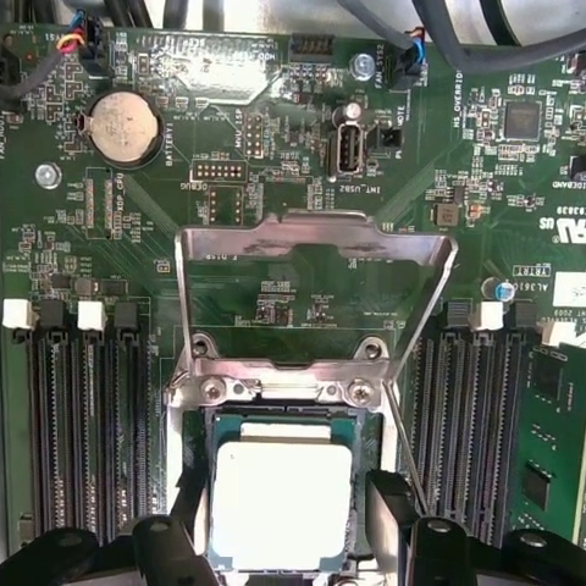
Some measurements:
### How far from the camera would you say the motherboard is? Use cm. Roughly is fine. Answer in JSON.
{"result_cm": 15}

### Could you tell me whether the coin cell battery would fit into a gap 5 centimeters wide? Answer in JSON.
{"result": true}

